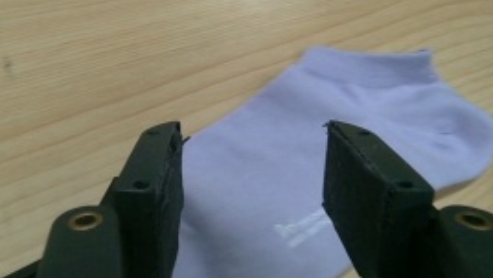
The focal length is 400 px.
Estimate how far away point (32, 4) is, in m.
0.22
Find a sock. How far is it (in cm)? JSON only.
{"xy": [260, 253], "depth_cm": 14.8}
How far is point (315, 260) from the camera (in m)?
0.15
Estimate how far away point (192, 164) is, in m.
0.17
